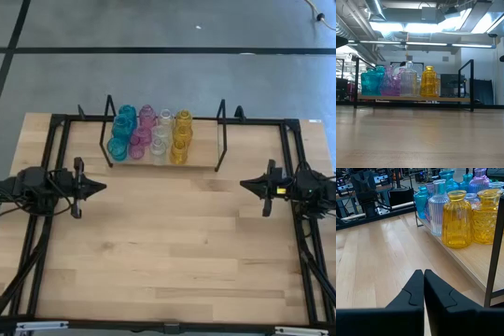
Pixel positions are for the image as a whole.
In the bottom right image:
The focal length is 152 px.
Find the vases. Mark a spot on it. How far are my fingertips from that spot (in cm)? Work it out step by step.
Where the fingertips would meet: pixel (422, 277), depth ≈ 10.9 cm
Vases: pixel (463, 210), depth ≈ 28.9 cm
Ahead = object depth − fingertip depth = 28.9 − 10.9 = 18.0 cm
Right of the fingertips ≈ 9.6 cm
Down from the fingertips ≈ -9.9 cm
Distance = √(ahead² + right² + down²) = √(18.0² + 9.6² + (-9.9)²) = 22.7 cm
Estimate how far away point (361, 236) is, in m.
0.589
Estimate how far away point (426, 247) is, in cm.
43.5
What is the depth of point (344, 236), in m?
0.615
